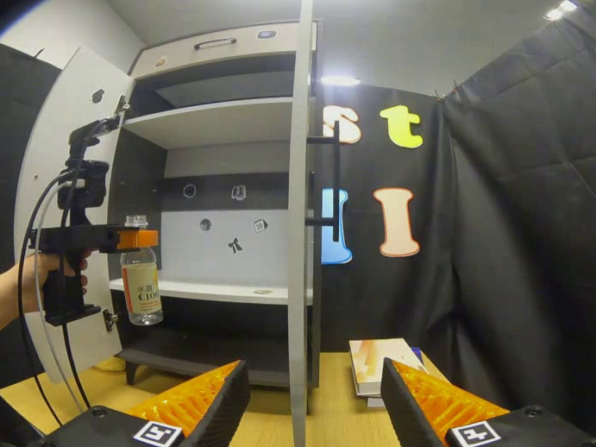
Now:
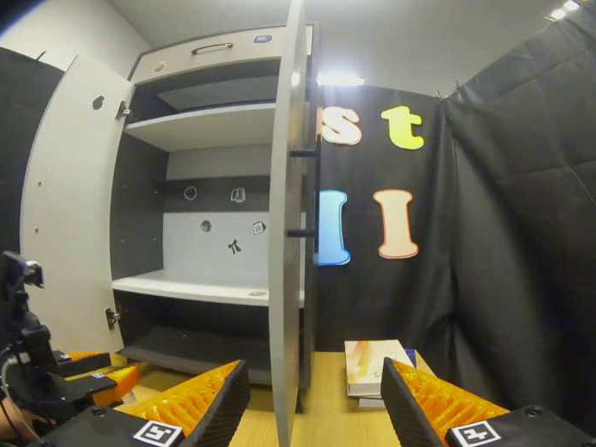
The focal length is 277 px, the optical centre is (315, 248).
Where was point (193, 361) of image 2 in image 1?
[192, 363]
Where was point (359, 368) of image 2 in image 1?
[366, 367]
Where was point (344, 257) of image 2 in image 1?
[346, 256]
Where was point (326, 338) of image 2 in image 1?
[329, 338]
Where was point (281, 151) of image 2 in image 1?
[300, 138]
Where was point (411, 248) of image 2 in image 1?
[413, 246]
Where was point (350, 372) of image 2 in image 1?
[358, 371]
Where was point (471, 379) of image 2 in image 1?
[475, 377]
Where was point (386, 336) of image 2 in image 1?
[390, 334]
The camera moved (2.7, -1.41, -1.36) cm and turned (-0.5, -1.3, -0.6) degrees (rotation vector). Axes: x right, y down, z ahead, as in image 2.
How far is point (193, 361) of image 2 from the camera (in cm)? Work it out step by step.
Match in image 1: (192, 363)
Lens distortion: too large to triangulate
Depth ~ 59.8 cm
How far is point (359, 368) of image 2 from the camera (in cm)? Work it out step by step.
Match in image 1: (366, 367)
Lens distortion: too large to triangulate
Depth ~ 65.9 cm
